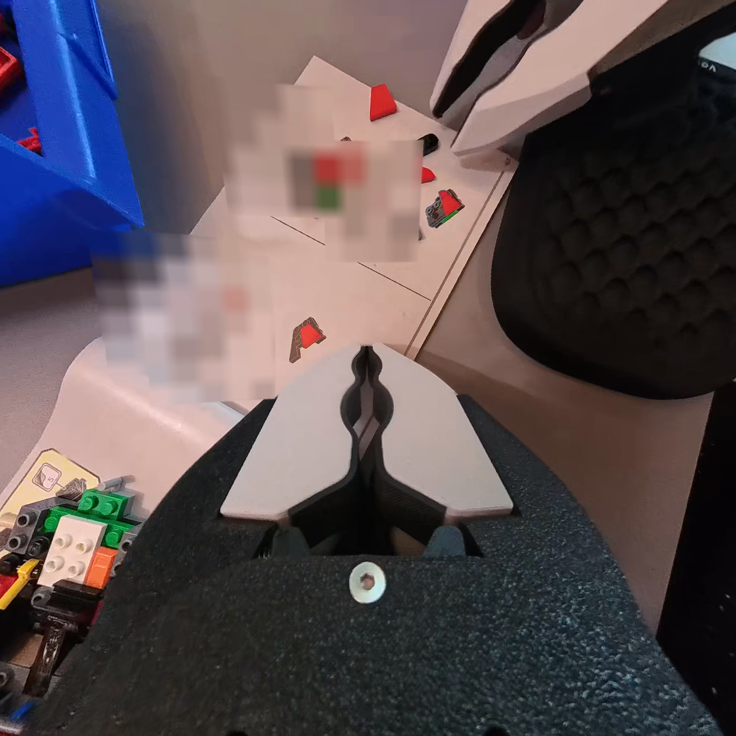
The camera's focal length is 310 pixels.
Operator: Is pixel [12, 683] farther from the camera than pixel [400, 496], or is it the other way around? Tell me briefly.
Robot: I think pixel [12, 683].
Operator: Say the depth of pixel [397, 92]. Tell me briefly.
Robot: Estimated at 17.0 cm.
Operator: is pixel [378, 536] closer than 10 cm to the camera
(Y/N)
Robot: N.
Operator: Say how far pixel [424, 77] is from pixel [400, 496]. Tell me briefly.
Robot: My estimate is 21.8 cm.
